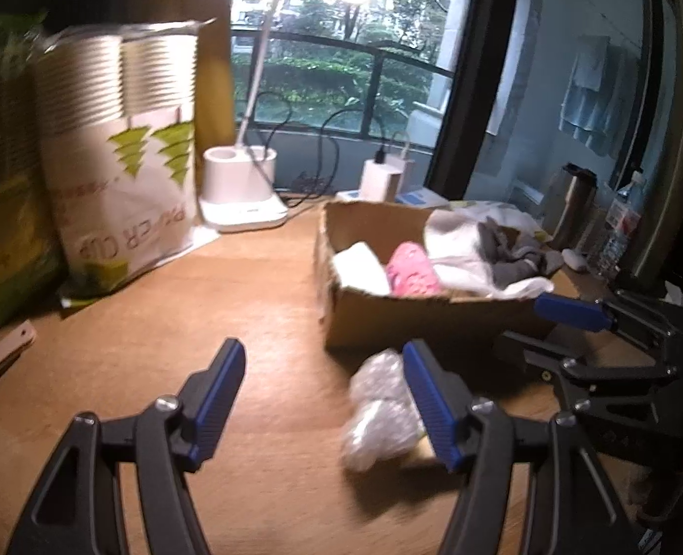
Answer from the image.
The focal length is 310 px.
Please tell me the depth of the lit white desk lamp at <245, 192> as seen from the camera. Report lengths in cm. Approximately 34.8 cm.
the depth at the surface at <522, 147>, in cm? Approximately 186.7 cm.
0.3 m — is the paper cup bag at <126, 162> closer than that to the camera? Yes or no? Yes.
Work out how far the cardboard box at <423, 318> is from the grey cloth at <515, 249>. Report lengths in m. Approximately 0.196 m.
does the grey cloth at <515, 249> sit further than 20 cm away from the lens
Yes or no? Yes.
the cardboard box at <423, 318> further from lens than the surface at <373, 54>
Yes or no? No.
